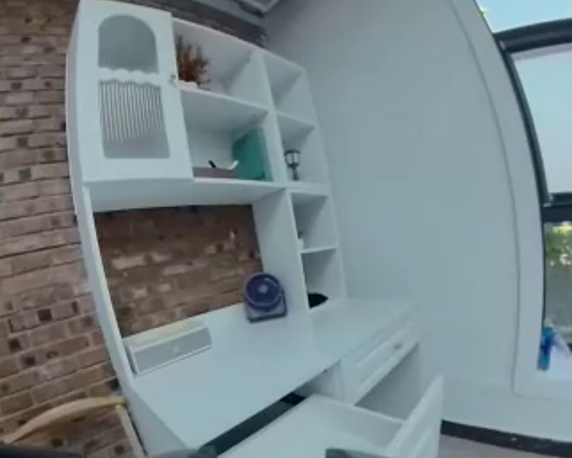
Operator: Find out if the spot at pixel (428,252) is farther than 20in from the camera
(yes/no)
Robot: yes
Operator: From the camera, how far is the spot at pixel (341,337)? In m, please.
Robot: 0.677
